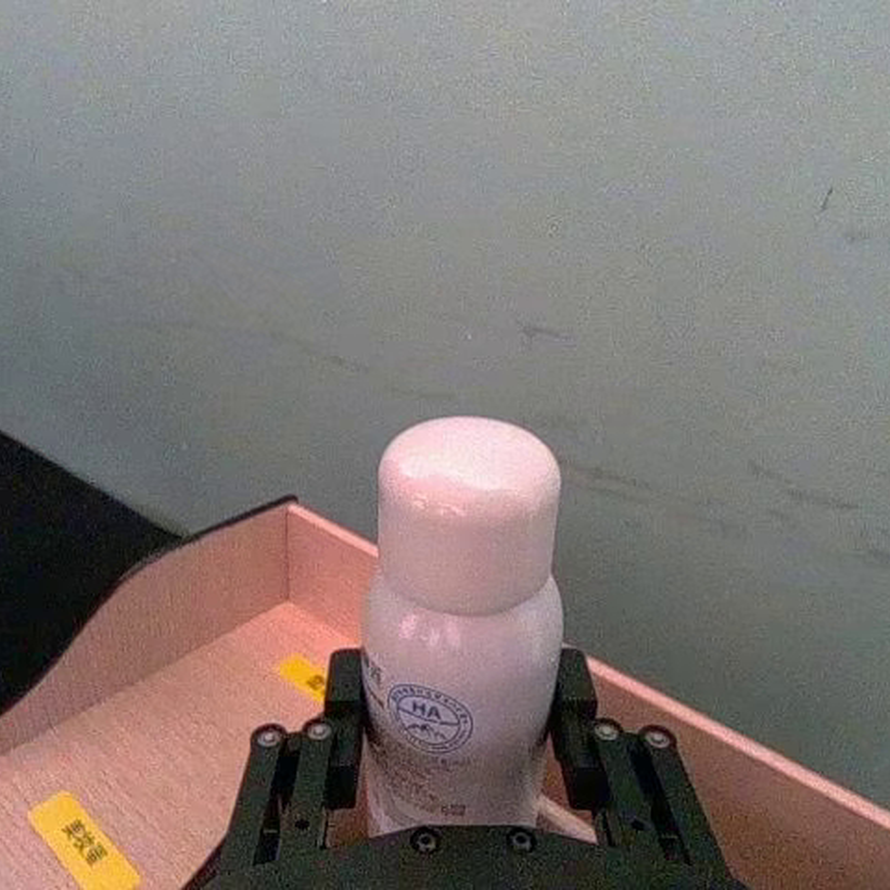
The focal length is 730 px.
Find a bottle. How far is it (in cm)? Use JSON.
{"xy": [462, 625], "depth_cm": 12.8}
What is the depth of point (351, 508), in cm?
44.4
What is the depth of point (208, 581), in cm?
31.9
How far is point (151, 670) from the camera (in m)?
0.309
